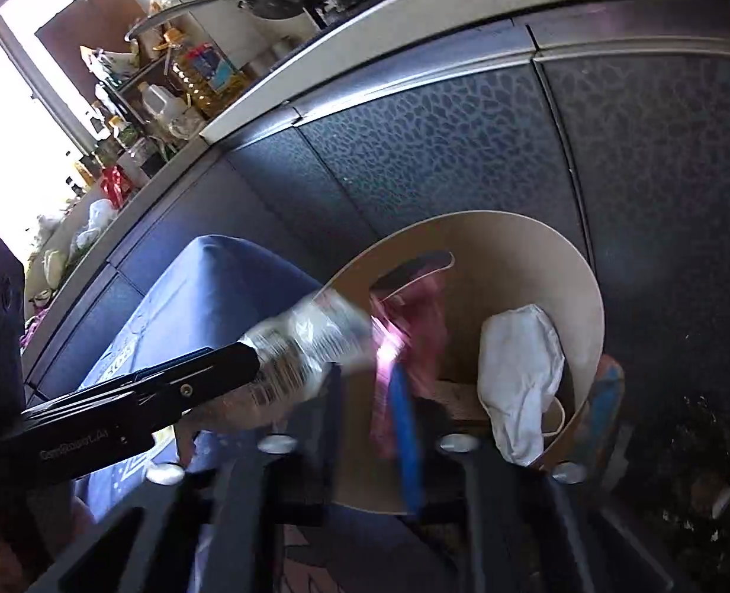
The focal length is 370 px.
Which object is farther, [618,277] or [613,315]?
[613,315]

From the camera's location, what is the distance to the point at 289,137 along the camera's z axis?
0.531 meters

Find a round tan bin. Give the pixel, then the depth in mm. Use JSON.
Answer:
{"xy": [585, 279], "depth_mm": 171}

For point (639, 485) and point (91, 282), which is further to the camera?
point (91, 282)

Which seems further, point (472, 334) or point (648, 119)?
point (472, 334)

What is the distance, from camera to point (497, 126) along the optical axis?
0.277 metres

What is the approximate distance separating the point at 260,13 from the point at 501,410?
72.1 cm

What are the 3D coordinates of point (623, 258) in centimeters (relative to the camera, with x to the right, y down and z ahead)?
(24.4, -3.4, 28.1)

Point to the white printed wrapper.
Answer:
[312,344]

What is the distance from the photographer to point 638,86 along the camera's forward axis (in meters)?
0.157

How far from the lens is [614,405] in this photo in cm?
28.9

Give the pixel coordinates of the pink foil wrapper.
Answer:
(412, 315)

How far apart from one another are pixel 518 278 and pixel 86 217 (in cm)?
131.7

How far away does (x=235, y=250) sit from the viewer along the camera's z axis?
0.437 m

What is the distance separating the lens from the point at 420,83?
0.291 m

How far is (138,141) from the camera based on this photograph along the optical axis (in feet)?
3.000

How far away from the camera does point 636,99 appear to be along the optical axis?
165 mm

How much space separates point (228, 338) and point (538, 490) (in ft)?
0.822

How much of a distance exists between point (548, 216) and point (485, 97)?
0.431 feet

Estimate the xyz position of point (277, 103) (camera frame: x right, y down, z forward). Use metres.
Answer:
(-0.120, -0.267, 0.445)
